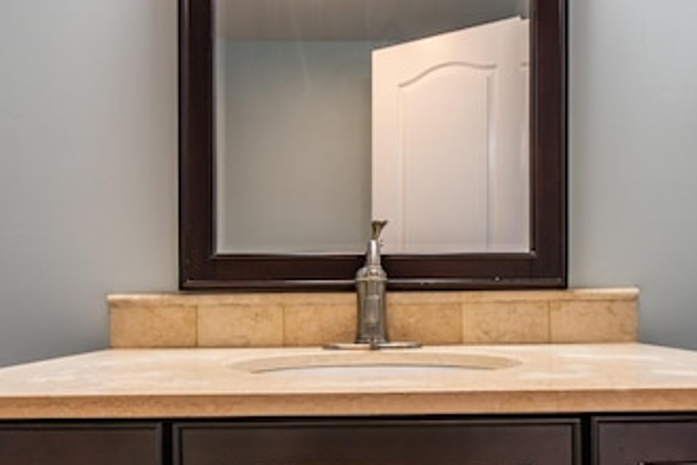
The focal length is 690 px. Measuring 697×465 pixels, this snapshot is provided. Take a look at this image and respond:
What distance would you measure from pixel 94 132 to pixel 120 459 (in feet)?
2.43

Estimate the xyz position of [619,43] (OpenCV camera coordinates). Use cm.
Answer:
(46, -32, 119)

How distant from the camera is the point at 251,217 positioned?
3.88ft

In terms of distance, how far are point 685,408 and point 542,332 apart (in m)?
0.53

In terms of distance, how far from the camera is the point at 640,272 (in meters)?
1.15

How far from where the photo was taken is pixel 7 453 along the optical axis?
0.63 meters

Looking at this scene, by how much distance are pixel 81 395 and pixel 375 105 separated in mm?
710

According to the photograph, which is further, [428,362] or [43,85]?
[43,85]

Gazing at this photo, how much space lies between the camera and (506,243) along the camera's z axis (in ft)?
3.79

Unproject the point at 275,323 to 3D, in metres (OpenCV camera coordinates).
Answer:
(-0.12, 0.15, 1.15)

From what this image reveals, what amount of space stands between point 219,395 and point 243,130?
2.17 feet

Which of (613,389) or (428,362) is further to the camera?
(428,362)

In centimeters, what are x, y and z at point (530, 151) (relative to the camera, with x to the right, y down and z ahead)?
(31, -13, 116)

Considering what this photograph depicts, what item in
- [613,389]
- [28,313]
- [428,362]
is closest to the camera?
[613,389]

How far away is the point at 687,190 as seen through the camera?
116cm

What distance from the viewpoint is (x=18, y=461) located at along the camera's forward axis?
63 cm

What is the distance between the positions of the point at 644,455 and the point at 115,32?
106cm

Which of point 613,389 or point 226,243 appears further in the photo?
point 226,243

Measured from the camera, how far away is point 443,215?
1.16 m

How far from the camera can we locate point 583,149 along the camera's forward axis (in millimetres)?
1175

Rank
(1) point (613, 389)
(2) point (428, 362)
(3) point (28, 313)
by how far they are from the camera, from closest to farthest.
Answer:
(1) point (613, 389) → (2) point (428, 362) → (3) point (28, 313)

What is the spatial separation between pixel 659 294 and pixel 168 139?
87 cm

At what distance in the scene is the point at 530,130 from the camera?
1.17m
